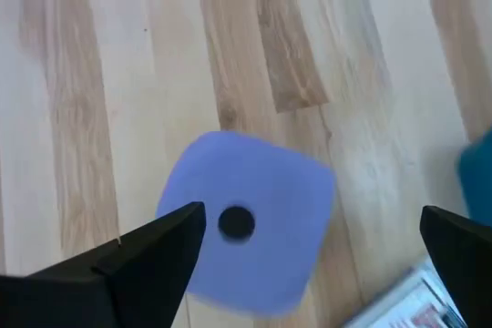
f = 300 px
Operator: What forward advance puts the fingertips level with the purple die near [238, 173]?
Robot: 0.030 m
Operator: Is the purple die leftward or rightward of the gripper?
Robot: left
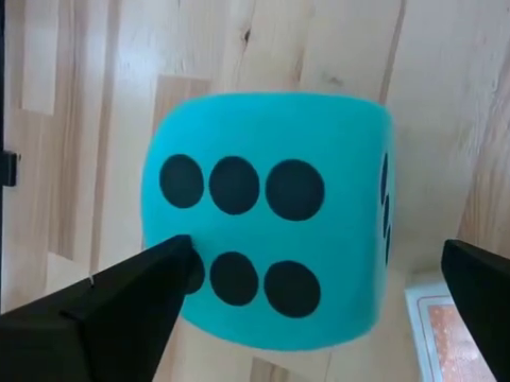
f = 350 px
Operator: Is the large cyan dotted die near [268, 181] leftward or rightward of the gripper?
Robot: left
